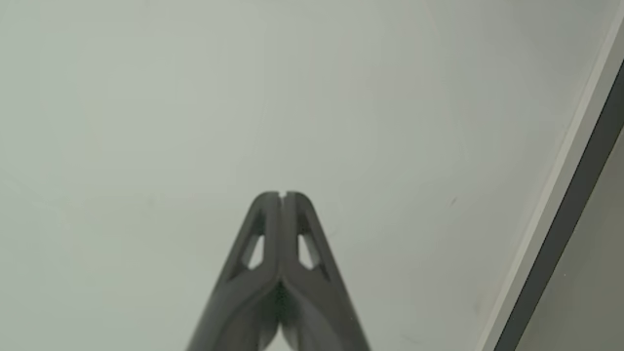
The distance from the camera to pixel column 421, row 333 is 77.6 cm.
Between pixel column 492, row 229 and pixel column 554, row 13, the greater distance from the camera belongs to pixel column 492, row 229.
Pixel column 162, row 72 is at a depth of 53.4 cm.
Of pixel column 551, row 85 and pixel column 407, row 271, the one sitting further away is pixel column 407, row 271.
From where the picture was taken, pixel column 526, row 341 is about 81.2 cm away.
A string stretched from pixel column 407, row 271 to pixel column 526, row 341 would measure 28.2 cm.
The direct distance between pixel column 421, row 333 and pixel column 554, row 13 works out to 50.9 cm.
